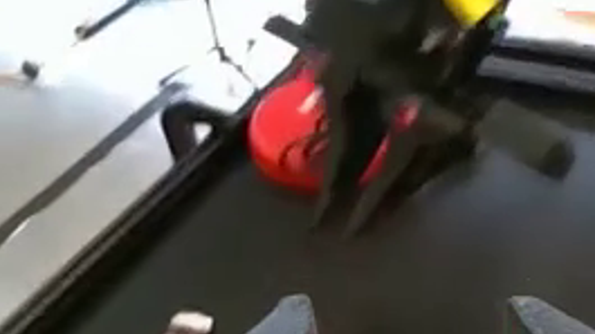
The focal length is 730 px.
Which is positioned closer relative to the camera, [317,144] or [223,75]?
[317,144]

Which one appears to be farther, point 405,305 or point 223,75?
point 223,75

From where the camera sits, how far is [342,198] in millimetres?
406

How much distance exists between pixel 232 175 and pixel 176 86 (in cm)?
186.7

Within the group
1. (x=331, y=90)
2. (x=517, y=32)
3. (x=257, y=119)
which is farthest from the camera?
(x=517, y=32)

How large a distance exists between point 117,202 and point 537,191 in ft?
5.283

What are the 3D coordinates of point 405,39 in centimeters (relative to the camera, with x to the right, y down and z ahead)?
(4.8, -5.6, 32.4)

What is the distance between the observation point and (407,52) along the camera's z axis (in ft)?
1.093

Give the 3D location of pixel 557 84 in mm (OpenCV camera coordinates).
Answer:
(221, -70, 612)

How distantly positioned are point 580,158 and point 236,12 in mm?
2336

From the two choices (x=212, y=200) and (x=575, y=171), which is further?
(x=212, y=200)

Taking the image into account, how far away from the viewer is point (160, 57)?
261.3 cm

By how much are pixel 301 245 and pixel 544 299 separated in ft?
0.569

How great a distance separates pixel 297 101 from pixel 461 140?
10.89 inches

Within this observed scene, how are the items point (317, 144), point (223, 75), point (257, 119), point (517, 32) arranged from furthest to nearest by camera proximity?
1. point (223, 75)
2. point (517, 32)
3. point (257, 119)
4. point (317, 144)

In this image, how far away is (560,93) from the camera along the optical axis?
24.07 inches

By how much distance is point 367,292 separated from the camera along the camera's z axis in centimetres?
48.2

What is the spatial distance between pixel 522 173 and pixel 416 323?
16.7cm

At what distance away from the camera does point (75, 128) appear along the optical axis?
91.88 inches

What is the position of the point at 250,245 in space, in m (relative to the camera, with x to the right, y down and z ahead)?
(-0.034, 0.059, 0.539)

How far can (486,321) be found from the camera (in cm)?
44.6

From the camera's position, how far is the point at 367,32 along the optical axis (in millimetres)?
329

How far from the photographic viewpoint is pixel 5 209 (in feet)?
6.770
